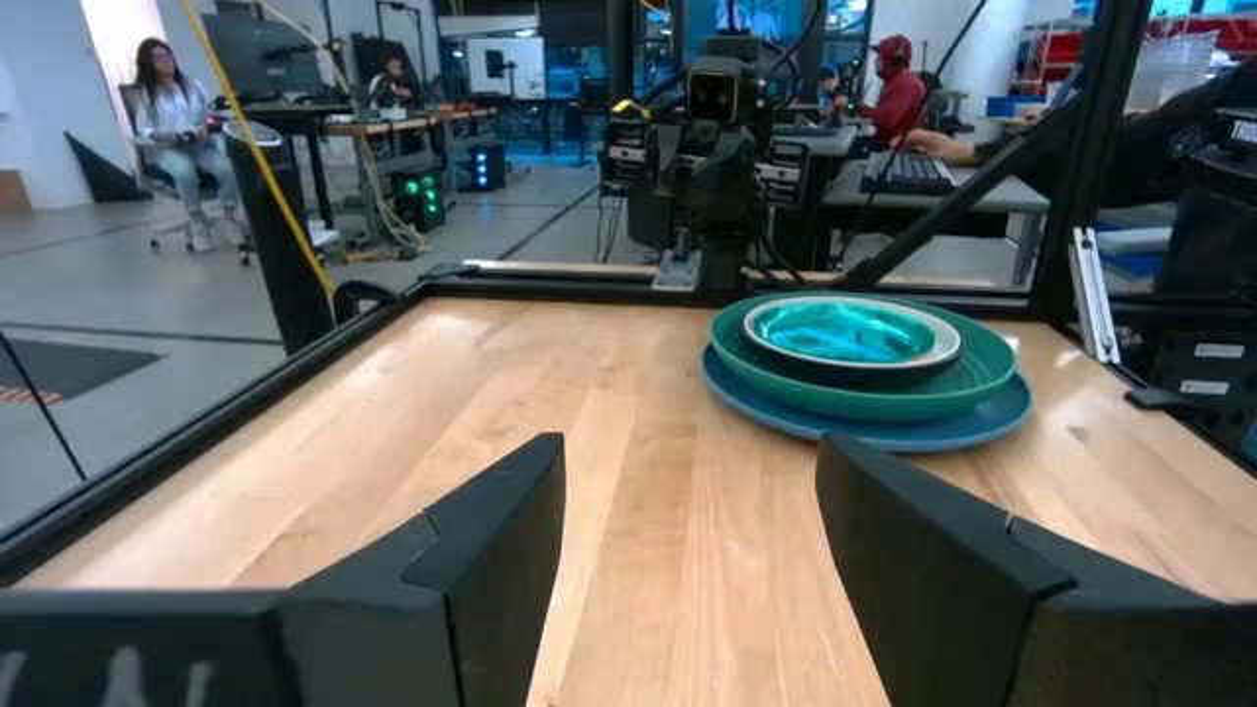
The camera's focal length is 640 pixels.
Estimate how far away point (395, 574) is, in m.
0.062
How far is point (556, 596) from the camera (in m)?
0.327
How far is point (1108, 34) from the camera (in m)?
0.596
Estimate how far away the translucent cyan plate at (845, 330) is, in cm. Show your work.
Actual span ≈ 16.7 cm
Edge pixels: (746, 320), (936, 339)
Apparent span = √((936 − 746)² + (339 − 320)²) = 191 px
Distance = focal length × actual span / apparent span = 640 × 16.7 / 191 = 56.0 cm
